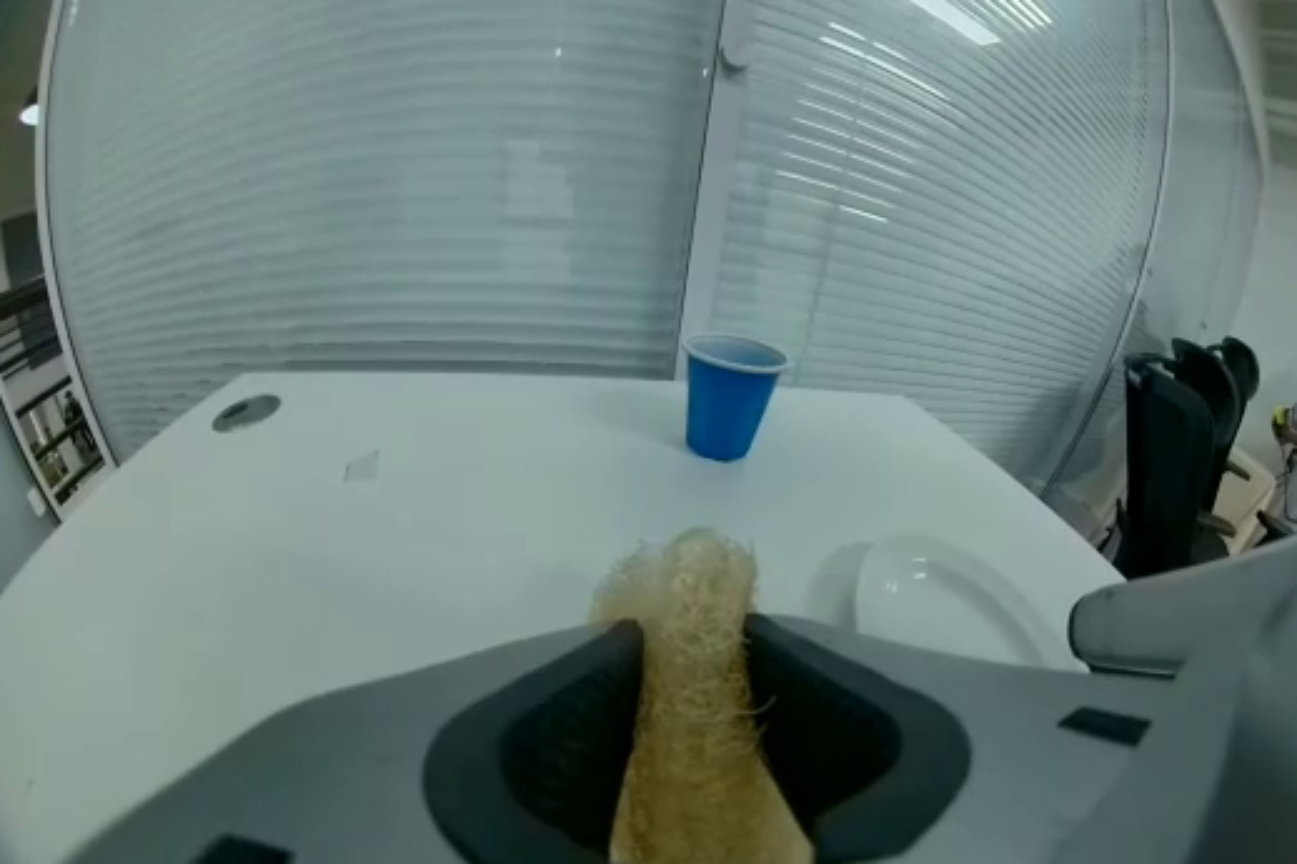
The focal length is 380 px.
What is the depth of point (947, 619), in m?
0.163
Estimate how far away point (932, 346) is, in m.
0.522
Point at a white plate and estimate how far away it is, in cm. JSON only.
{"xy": [950, 602], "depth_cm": 17.3}
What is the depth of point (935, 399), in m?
0.578
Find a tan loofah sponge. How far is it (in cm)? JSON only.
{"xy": [699, 720], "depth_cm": 9.2}
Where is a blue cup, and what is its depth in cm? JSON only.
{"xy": [732, 399], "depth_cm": 23.8}
